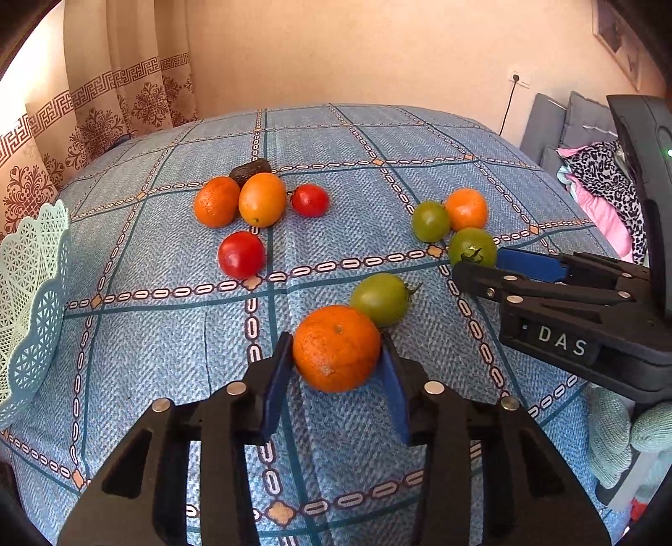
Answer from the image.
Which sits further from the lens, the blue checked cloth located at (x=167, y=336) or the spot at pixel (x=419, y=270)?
the spot at pixel (x=419, y=270)
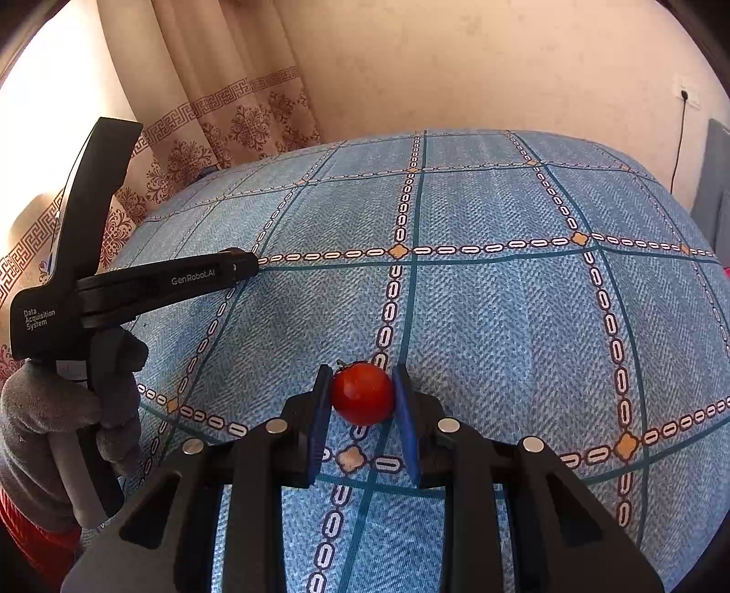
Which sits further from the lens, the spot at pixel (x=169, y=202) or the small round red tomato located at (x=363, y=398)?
the spot at pixel (x=169, y=202)
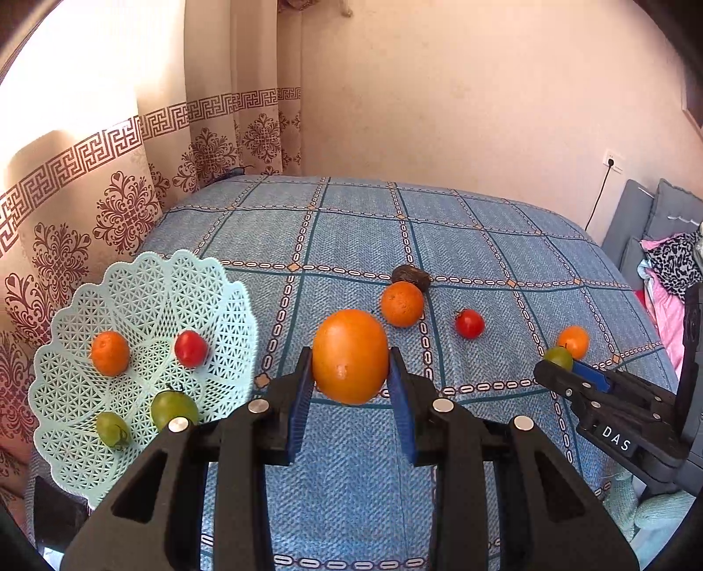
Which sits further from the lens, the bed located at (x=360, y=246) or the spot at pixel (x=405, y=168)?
the spot at pixel (x=405, y=168)
